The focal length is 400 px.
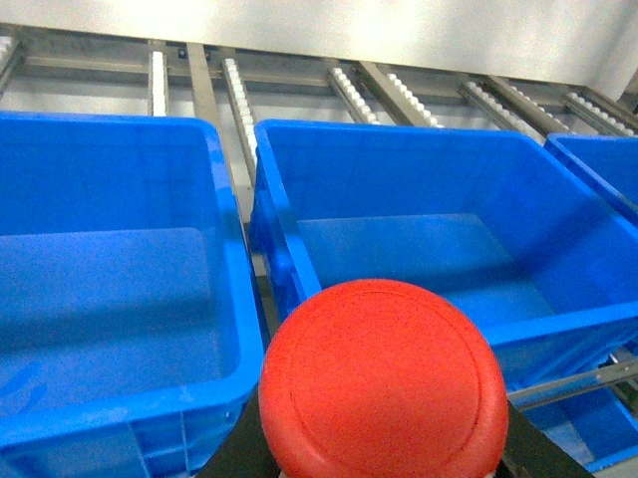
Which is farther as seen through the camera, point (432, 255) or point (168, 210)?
point (432, 255)

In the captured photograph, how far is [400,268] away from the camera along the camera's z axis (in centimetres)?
59.0

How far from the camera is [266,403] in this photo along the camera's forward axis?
6.0 centimetres

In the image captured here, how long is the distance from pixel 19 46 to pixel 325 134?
797 mm

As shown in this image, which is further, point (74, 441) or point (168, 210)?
point (168, 210)

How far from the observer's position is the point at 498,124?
1162 mm

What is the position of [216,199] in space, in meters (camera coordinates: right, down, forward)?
(-0.104, -0.045, 0.374)

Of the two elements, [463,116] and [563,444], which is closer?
[563,444]

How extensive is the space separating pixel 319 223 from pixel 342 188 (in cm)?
6.6

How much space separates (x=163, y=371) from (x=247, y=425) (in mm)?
387

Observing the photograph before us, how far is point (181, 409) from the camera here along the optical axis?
0.758 feet

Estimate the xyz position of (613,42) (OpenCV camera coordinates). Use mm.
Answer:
(992, -717, 1395)

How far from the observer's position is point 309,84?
1.102 meters

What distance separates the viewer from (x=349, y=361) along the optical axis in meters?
0.062

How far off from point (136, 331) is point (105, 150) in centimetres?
19.8

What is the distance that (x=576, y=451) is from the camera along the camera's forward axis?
0.991 m

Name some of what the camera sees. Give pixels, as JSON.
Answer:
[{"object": "plain pale wall", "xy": [399, 30]}]

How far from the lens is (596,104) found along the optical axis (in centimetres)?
141.1
